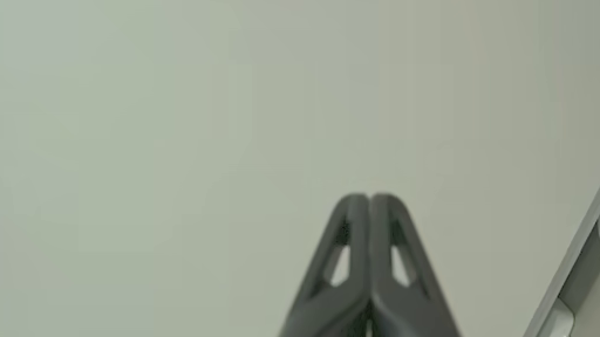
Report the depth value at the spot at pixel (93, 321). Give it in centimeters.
The spot at pixel (93, 321) sits about 91.6 centimeters away.
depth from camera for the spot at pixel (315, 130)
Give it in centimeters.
The camera is 75.0 centimeters from the spot at pixel (315, 130).
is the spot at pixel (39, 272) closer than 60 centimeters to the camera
nope
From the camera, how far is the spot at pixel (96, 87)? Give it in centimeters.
That's 74.3 centimeters.
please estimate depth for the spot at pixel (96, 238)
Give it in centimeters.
Approximately 84.6 centimeters.
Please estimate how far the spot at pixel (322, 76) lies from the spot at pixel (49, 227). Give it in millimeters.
approx 440 millimeters
